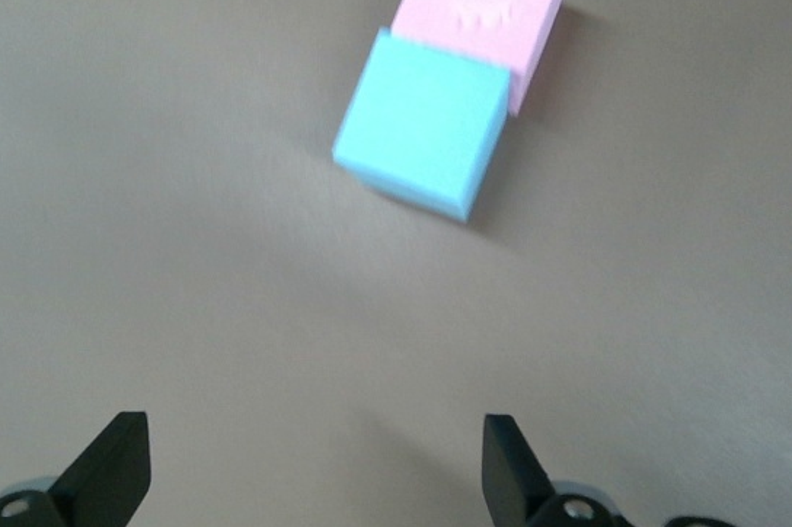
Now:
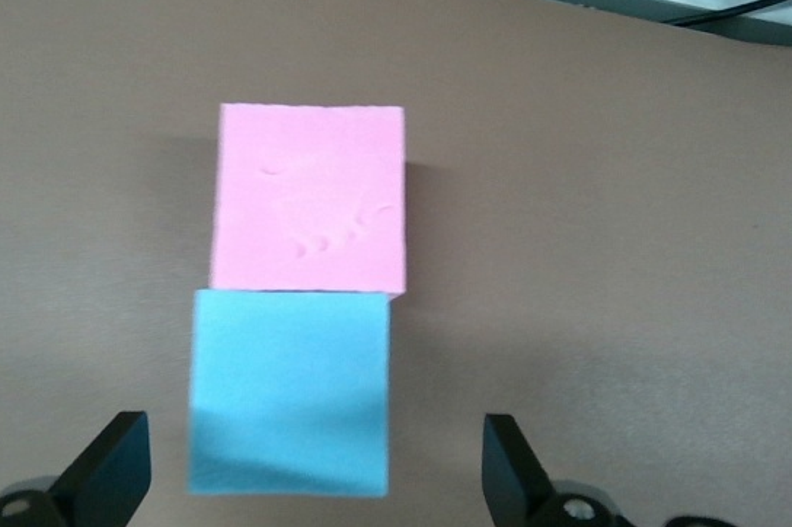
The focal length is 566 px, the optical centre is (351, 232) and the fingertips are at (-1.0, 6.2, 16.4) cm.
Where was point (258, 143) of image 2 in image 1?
out of view
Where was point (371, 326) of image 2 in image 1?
[490, 92]
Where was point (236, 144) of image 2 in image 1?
out of view
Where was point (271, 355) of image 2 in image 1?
[413, 91]
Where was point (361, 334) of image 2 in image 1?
[481, 95]
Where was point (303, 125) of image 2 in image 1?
out of view
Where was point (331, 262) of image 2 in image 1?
[478, 37]
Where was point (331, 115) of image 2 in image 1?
out of view
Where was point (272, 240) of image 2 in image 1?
[442, 9]
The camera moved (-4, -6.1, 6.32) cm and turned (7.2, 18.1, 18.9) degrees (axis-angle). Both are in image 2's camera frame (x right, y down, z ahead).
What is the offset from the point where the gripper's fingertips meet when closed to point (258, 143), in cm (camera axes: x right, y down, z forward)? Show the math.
Same point in image 1: out of view, so can't triangulate
Depth ≈ 18.7 cm
Right of the camera = (x - centre x) * depth / focal length = (258 - 351) * 18.7 / 566 = -3.1 cm
Down from the camera = (y - centre y) * depth / focal length = (143 - 232) * 18.7 / 566 = -2.9 cm
From the fingertips = (right, down, depth) - fingertips = (-3.1, -2.9, 18.7) - (-1.0, 6.2, 16.4) = (-2.1, -9.1, 2.3) cm
Between the fingers? no
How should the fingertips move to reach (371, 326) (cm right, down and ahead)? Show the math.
Same point in image 1: (490, 92)
Lens distortion: small
Without the rotation = (490, 92) rotated by (-7.2, -18.1, -18.9) degrees = (271, 159)
Parallax in y = 159 - 326 = -167 px
Pixels from centre = 159 - 232 = -73 px
Depth = (focal length * move down - pixels from centre * move ahead) / parallax = (566 * (-6.1) - (-73) * 6.32) / (-167) = (-3452.6 - (-461.36)) / (-167) = -2991.24 / (-167) = 17.9 cm
Right of the camera = (x - centre x) * depth / focal length = (371 - 351) * 17.9 / 566 = 0.6 cm
Down from the camera = (y - centre y) * depth / focal length = (326 - 232) * 17.9 / 566 = 3.0 cm
From the fingertips = (right, down, depth) - fingertips = (0.6, 3.0, 17.9) - (-1.0, 6.2, 16.4) = (1.6, -3.2, 1.5) cm
Between the fingers? no
